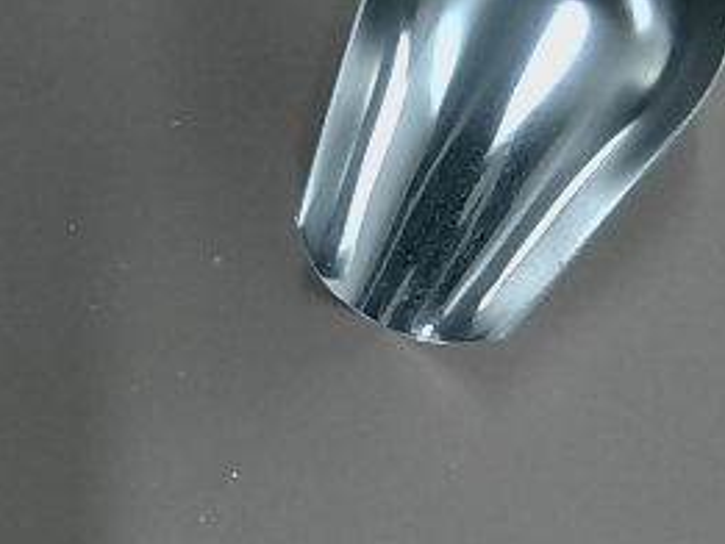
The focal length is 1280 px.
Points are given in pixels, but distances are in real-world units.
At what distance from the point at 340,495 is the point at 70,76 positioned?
0.15 meters

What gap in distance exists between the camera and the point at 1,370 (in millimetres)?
376

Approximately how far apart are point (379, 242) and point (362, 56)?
0.172 feet

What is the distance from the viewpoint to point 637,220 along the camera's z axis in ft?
1.28

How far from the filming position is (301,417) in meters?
0.38

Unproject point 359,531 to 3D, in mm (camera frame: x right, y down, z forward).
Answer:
(-1, 78, 379)

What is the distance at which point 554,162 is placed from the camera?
363 mm

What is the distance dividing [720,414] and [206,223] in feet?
0.54

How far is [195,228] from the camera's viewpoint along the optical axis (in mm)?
382

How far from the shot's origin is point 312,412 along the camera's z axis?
38.1cm

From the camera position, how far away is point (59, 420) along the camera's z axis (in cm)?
37.6

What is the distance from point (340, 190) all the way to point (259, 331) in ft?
0.16

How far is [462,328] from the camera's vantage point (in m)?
0.37

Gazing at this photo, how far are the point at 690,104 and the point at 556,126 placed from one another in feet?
0.12

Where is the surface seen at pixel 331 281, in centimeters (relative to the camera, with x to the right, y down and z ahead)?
(-0.9, 0.3, 37.6)

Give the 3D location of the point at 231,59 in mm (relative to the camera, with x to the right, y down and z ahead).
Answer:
(-39, -63, 386)

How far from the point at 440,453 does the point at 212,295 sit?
3.26 inches

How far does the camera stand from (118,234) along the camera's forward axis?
38.0 centimetres
